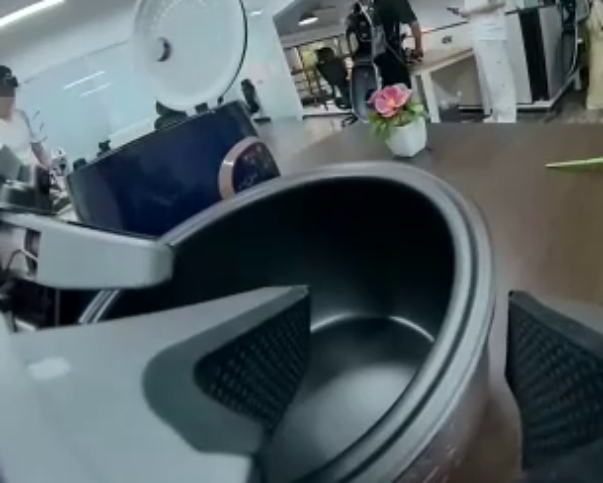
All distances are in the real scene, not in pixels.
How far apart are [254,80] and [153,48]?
19.897 feet

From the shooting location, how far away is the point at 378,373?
23.9 centimetres

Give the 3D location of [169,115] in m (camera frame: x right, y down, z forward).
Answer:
(-1.038, -0.863, 2.160)

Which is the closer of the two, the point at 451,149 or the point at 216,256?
the point at 216,256

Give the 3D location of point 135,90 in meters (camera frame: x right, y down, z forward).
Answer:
(-2.900, -2.240, 4.563)

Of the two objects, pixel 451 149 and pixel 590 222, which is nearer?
pixel 590 222

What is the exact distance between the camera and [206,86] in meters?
0.499

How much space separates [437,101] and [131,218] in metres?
2.321

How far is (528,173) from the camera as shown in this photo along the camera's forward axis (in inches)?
12.81

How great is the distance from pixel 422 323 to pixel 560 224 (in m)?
0.185

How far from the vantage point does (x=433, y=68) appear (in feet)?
5.894

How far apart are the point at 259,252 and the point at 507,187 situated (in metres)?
0.317

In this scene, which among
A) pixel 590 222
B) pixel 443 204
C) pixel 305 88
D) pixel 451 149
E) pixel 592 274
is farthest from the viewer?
pixel 305 88

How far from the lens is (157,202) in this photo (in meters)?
0.342

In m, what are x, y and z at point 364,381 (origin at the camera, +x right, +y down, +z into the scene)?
(0.044, 0.113, 0.241)

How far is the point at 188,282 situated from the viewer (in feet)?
0.719

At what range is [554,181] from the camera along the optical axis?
287 mm

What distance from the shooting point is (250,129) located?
1.304ft

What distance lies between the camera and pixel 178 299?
8.77 inches

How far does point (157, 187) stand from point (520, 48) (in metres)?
2.837

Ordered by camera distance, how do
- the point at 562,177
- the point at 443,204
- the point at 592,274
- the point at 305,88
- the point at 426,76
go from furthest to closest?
the point at 305,88
the point at 426,76
the point at 562,177
the point at 592,274
the point at 443,204

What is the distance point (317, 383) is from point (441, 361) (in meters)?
0.194

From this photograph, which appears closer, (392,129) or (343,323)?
(343,323)
